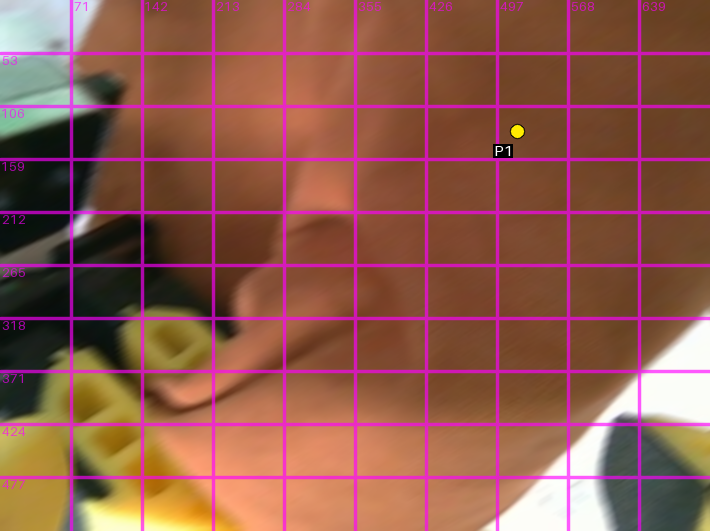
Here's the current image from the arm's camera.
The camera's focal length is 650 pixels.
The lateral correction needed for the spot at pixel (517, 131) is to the right.
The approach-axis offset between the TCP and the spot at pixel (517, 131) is 2.4 centimeters.
